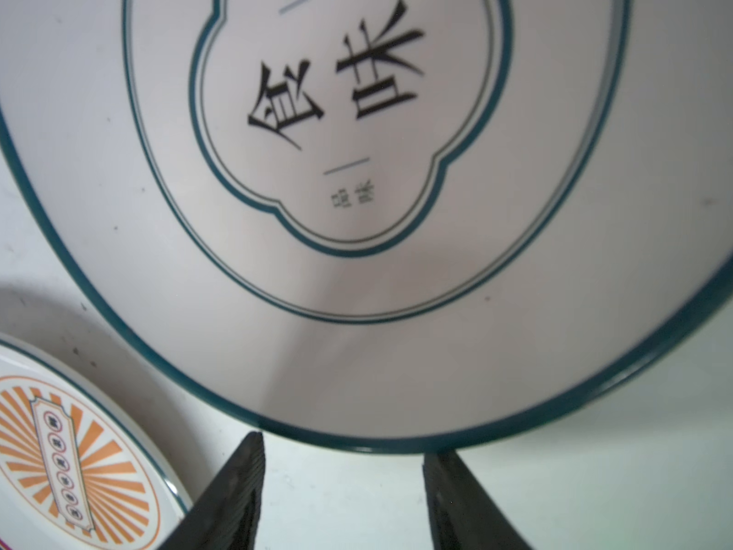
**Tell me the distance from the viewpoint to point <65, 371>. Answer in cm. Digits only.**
10.6

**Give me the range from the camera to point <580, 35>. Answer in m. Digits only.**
0.065

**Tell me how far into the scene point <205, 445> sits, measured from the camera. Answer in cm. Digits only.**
13.2

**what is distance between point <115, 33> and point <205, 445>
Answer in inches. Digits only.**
5.6

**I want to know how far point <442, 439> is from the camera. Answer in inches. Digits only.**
3.6

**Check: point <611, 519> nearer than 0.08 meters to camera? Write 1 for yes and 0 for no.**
0

